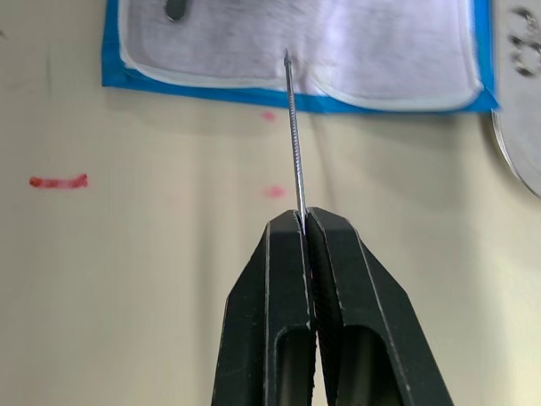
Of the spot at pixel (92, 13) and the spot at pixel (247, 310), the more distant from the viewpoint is the spot at pixel (92, 13).
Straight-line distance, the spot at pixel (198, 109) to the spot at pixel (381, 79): 9 cm.
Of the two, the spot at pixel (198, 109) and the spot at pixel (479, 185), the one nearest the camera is the spot at pixel (198, 109).
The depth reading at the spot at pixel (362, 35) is 17 cm.
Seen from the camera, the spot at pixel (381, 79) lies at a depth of 17 cm.
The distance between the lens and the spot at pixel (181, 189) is 15 cm.
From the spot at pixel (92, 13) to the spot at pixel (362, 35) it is 12 cm.
